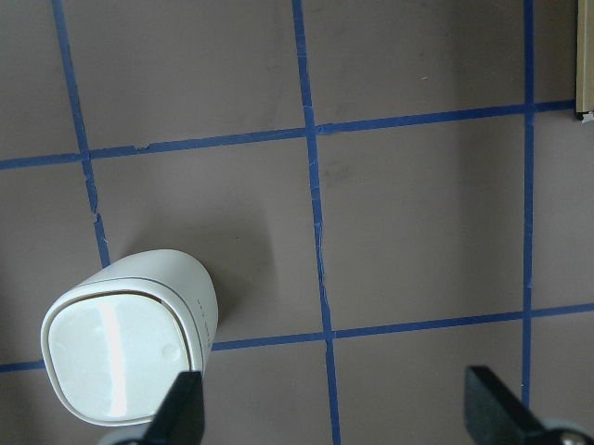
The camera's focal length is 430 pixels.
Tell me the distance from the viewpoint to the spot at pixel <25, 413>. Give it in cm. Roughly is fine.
~52 cm
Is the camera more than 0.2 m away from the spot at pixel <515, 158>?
yes
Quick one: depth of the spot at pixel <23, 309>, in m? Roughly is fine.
~0.49 m
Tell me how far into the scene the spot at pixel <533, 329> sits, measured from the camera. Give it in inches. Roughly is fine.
~20 in
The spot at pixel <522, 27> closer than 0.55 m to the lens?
yes
